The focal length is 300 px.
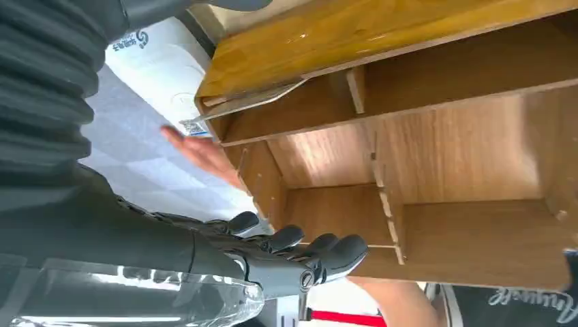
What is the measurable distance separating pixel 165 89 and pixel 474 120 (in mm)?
251

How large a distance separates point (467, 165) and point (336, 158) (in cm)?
10.4

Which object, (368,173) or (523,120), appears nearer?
(523,120)

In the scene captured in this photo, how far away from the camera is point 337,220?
267 millimetres

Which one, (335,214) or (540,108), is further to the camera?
(335,214)

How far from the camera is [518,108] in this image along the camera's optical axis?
0.627ft

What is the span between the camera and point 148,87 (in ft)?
0.871

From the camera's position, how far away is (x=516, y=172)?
0.222 m

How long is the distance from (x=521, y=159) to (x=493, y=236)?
0.063 metres

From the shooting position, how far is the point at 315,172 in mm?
284

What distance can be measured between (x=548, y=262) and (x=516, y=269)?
2.0 cm

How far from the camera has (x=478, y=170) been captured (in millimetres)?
230

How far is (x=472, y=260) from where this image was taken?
22.5cm

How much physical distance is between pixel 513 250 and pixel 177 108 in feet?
1.001

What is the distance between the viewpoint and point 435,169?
24.0 centimetres

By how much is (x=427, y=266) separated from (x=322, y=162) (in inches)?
4.81

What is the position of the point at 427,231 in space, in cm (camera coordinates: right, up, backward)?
(11.9, -5.7, -25.2)

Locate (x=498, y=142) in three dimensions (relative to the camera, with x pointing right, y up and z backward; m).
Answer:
(0.150, 0.017, -0.210)

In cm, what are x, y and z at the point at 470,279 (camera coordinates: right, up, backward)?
(13.6, -8.6, -21.9)

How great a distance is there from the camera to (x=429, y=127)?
0.216 meters
